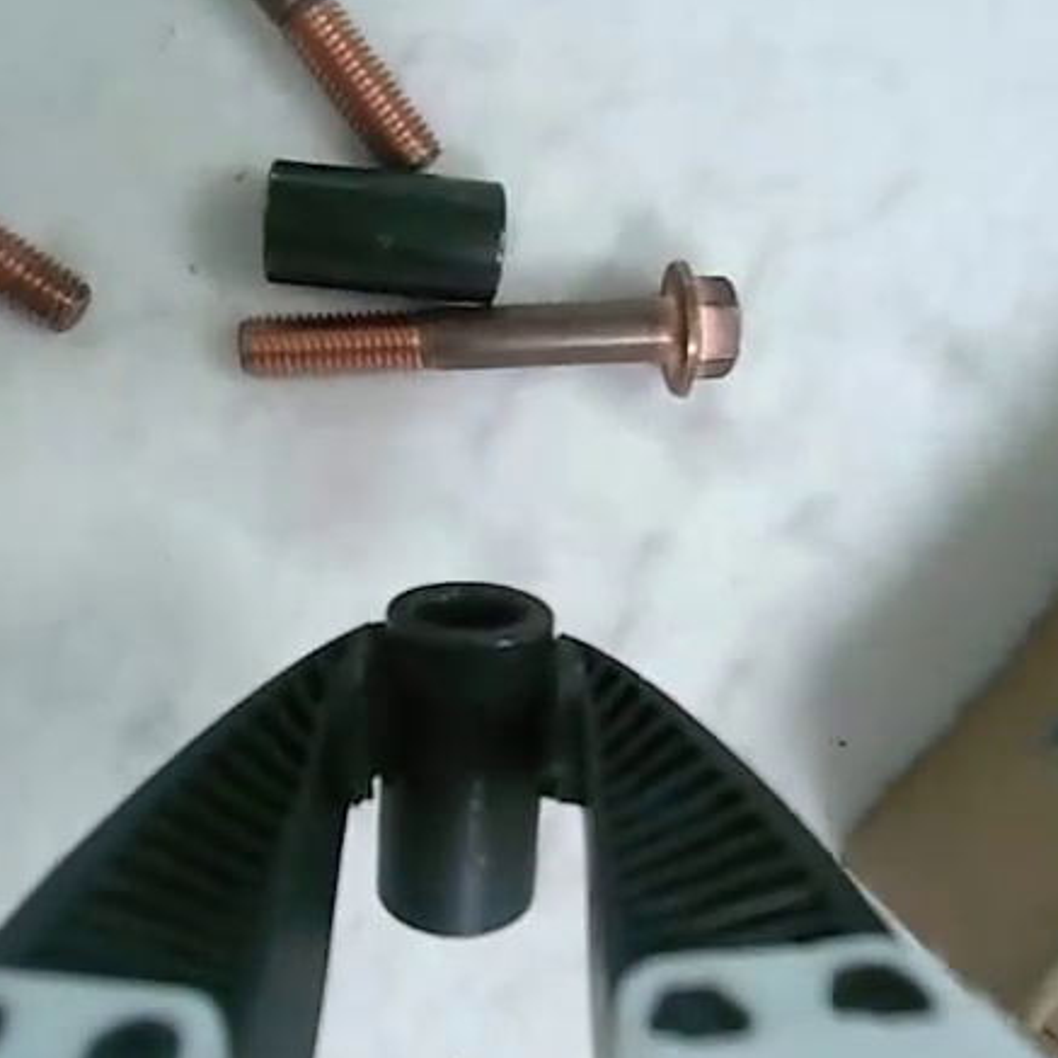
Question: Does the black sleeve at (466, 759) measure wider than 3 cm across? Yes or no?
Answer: no

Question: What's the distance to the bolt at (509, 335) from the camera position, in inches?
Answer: 6.1

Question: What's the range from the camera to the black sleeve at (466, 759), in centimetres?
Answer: 11.9

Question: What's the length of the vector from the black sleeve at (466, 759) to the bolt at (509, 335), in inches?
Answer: 2.5

